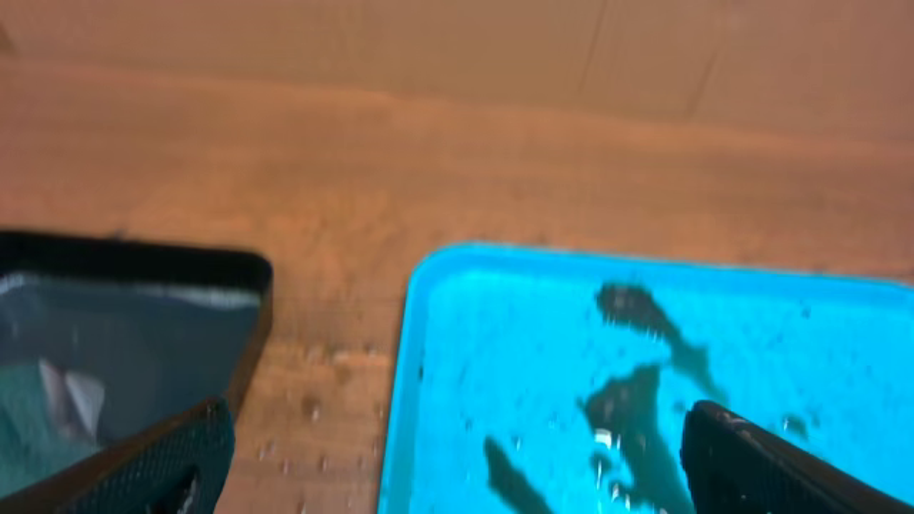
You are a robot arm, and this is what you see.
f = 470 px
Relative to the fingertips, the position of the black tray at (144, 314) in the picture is higher.
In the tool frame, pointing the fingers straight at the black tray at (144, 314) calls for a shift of 192 millimeters left and 83 millimeters down.
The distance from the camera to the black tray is 282 millimeters.
